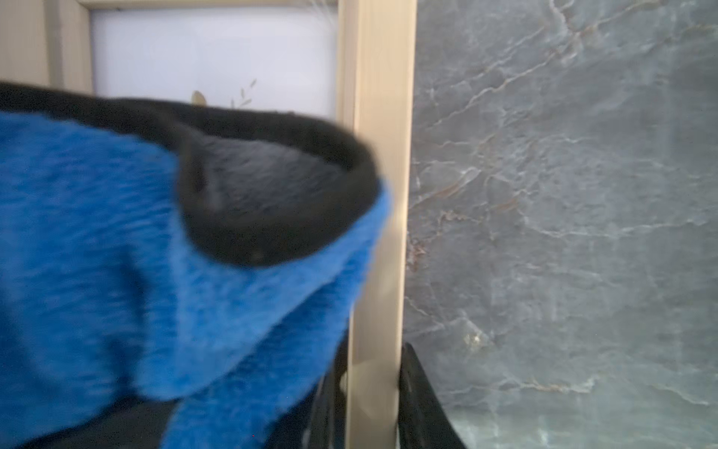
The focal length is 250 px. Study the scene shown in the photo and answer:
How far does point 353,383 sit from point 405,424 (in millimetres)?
18

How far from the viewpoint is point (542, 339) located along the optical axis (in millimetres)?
97

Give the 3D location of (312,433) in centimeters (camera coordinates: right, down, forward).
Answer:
(-1.1, 4.7, 6.0)

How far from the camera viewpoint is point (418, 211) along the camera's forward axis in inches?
3.85

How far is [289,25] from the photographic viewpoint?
0.096 meters

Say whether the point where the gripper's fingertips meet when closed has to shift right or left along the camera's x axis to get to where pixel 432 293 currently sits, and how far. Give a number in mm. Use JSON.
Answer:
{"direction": "right", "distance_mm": 24}

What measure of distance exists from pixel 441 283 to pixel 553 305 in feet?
0.139

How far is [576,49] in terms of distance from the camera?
89mm

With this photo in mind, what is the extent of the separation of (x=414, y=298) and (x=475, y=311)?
24mm

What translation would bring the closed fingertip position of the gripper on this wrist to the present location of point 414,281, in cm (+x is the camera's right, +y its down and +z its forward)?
(1.7, -2.9, 0.5)

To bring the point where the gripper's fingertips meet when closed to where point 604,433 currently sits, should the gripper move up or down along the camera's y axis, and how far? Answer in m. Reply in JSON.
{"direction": "down", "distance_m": 0.025}

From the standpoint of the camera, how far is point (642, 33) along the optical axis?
8.7 centimetres

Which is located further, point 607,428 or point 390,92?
point 607,428

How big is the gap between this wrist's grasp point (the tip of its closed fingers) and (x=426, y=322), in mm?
26

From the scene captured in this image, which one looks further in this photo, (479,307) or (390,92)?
(479,307)

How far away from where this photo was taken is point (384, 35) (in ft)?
0.246

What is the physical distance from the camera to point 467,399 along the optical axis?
101mm

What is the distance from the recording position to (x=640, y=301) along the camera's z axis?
9.3 cm

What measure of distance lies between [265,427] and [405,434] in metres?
0.040

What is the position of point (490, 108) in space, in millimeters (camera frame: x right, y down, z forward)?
(49, -39, 93)

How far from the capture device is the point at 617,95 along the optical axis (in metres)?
0.089

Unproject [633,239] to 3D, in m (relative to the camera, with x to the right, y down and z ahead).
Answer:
(0.100, 0.006, 0.091)

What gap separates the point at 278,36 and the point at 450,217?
93 mm

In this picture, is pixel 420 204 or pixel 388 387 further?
pixel 420 204

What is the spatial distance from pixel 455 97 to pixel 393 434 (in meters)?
0.109
